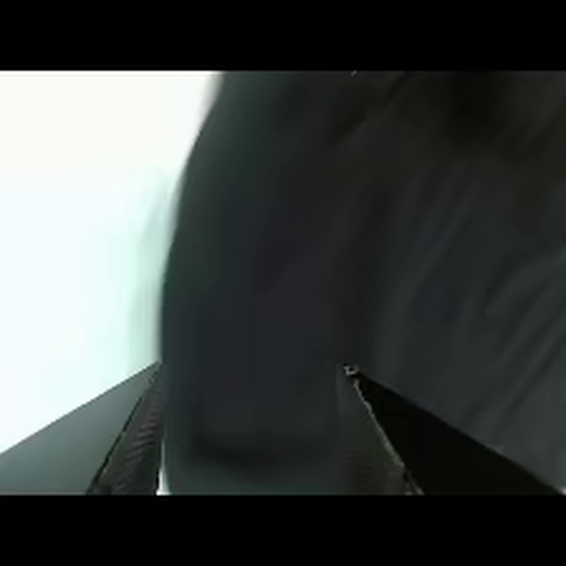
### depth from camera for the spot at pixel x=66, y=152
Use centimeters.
I'd say 22.0 cm.

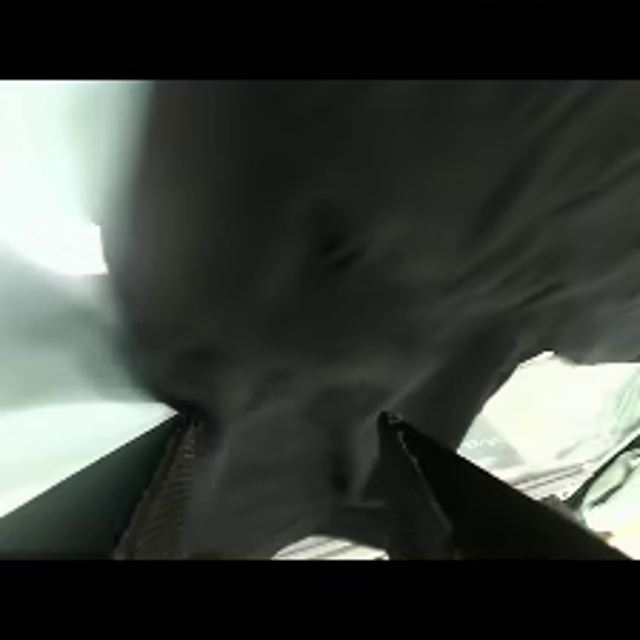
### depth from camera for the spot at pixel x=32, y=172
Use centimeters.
I'd say 10.9 cm.

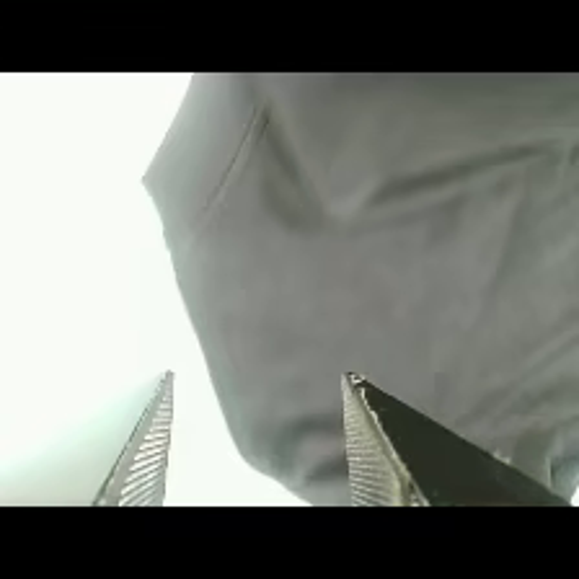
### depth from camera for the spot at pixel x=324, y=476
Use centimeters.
I'd say 34.9 cm.

